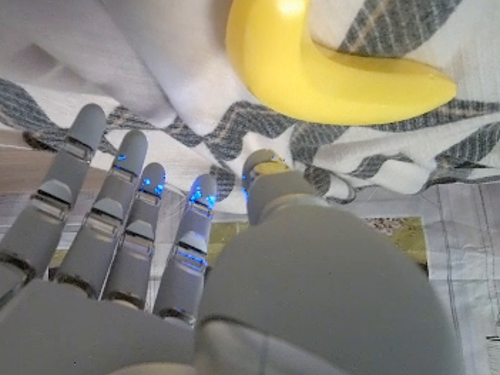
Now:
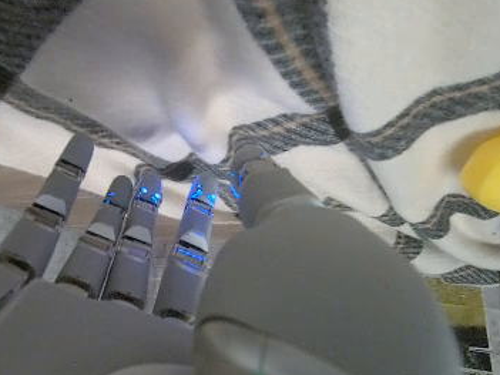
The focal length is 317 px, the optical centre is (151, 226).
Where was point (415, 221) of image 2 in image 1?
[204, 134]
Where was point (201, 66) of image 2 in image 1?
out of view
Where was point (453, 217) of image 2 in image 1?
[246, 137]
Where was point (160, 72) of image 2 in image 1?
out of view
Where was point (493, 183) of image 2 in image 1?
[254, 45]
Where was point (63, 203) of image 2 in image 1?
moved
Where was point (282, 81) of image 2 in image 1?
out of view
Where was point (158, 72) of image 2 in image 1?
out of view
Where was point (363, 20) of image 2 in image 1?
out of view
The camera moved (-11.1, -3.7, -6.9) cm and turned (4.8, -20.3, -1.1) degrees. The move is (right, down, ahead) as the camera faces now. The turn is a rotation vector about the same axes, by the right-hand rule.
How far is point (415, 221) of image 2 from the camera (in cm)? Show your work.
Same point in image 1: (204, 134)
Lens distortion: small, but non-square pixels can throw off triangulation
Estimated depth ≈ 26.9 cm
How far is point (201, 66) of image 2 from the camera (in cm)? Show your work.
Same point in image 1: out of view, so can't triangulate
Estimated depth ≈ 15.4 cm
